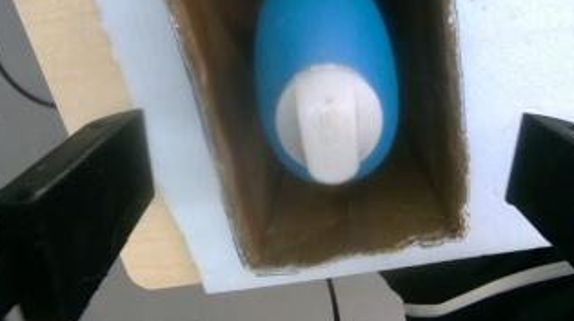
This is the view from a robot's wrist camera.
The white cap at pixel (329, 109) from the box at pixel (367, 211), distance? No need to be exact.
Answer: Roughly 101 millimeters in a straight line.
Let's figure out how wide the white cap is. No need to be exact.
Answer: The white cap: about 32 millimeters.
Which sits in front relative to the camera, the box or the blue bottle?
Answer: The blue bottle, it seems.
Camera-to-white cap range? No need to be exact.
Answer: The camera is 111 millimeters from the white cap.
